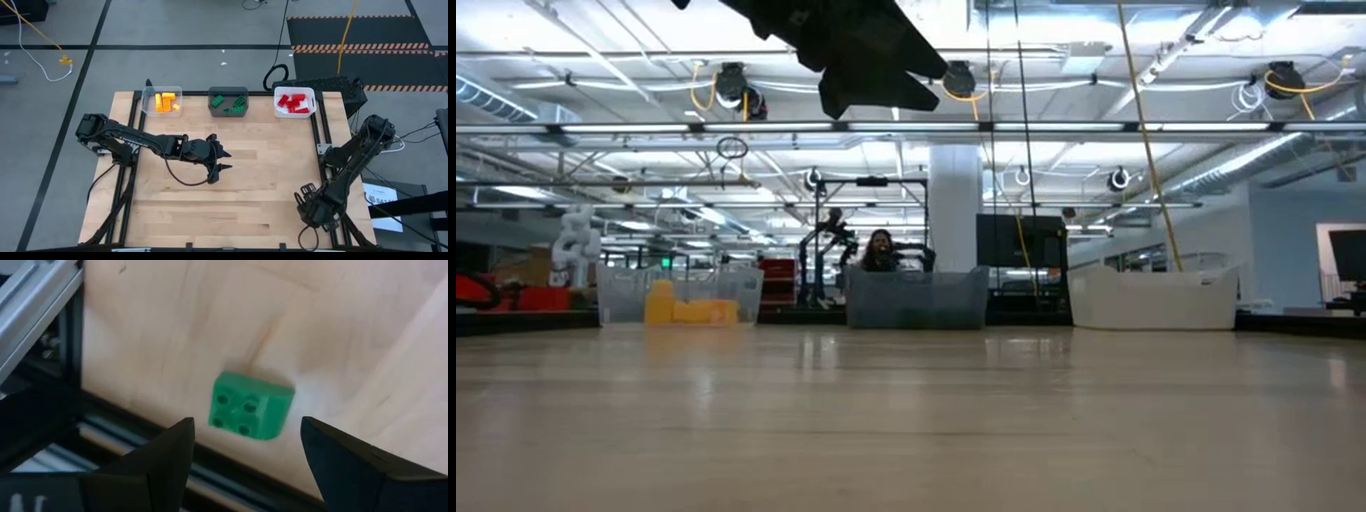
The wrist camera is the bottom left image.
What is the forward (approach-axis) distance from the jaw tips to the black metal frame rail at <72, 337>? 6.8 cm.
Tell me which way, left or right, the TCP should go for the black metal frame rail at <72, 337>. The answer is left.
